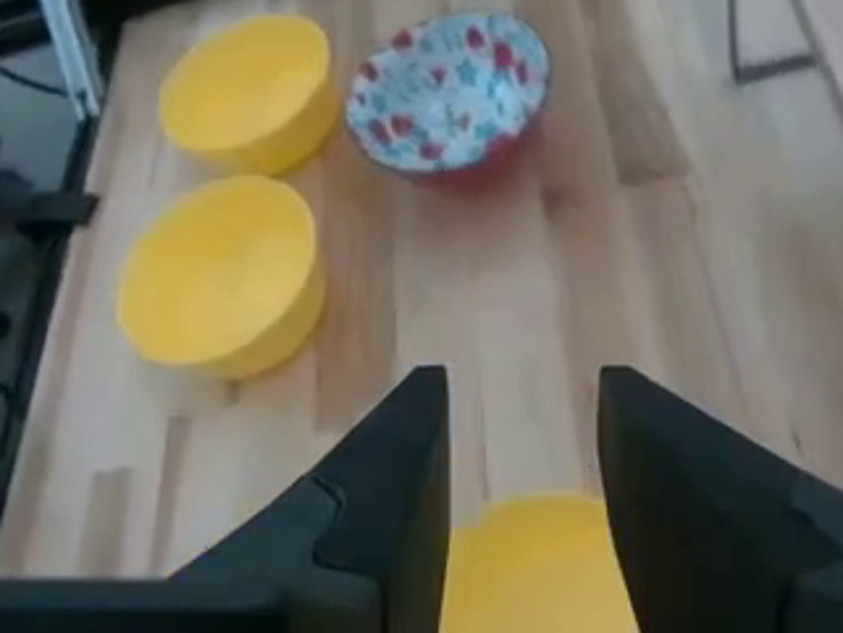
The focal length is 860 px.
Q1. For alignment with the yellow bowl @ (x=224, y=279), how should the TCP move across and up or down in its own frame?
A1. left 140 mm, down 138 mm

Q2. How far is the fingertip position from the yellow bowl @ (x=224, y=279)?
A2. 420 mm

